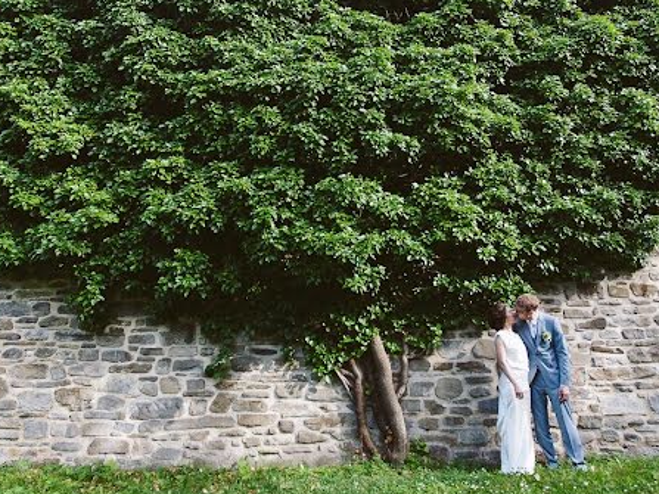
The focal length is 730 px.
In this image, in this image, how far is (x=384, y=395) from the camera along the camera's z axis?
717 centimetres

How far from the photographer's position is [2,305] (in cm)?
727

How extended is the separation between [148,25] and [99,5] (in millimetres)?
637

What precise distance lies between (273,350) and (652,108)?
471 centimetres

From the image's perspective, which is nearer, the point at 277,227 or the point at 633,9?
the point at 277,227

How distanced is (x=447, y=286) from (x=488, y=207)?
90 cm

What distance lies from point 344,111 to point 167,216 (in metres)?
2.00

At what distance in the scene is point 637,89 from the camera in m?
7.96

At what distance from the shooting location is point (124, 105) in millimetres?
7430

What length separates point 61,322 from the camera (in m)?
7.27

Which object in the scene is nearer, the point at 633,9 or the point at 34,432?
the point at 34,432

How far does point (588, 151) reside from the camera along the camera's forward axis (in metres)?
7.71

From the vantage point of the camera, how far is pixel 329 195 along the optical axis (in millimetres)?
6986

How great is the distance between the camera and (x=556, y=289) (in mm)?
7685

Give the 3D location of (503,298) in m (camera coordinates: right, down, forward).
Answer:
(1.72, 0.51, 7.36)

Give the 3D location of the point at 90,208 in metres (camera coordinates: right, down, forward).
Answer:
(-2.31, -0.37, 7.02)

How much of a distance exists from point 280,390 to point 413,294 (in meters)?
1.61

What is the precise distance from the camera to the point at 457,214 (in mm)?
7172

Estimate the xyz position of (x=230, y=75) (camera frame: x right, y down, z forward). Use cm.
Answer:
(-99, -171, 727)

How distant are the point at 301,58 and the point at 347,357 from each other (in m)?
3.02
